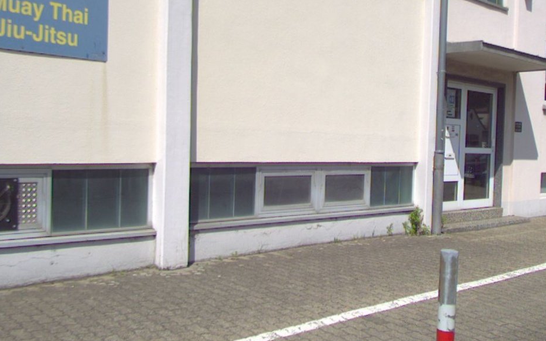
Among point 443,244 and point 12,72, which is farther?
point 443,244

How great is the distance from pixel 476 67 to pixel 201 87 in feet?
17.6

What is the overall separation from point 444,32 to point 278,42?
2883 millimetres

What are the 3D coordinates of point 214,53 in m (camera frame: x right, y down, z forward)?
(-0.62, -1.20, 6.23)

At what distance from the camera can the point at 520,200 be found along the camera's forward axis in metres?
10.5

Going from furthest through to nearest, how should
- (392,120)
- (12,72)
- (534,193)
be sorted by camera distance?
(534,193)
(392,120)
(12,72)

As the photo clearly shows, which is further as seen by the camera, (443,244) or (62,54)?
(443,244)

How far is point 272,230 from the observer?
684cm

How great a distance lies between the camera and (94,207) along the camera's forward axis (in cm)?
549

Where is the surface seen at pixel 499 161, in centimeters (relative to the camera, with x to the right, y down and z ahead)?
(401, -15, 1022)

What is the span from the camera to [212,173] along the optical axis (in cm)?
633

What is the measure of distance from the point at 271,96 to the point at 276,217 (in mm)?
1354

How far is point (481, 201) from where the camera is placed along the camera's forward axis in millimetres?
10001

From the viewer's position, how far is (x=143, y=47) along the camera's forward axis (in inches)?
225

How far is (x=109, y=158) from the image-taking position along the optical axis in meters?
5.57

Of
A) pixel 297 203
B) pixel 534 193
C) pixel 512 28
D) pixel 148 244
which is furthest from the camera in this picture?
pixel 534 193

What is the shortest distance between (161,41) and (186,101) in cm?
61

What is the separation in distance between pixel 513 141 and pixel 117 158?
7.56 metres

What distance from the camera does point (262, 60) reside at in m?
6.64

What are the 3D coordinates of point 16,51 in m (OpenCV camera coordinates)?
(-2.17, -0.97, 5.01)

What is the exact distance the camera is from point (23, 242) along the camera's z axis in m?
5.08

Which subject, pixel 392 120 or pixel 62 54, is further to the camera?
pixel 392 120

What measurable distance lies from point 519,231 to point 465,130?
1788 millimetres
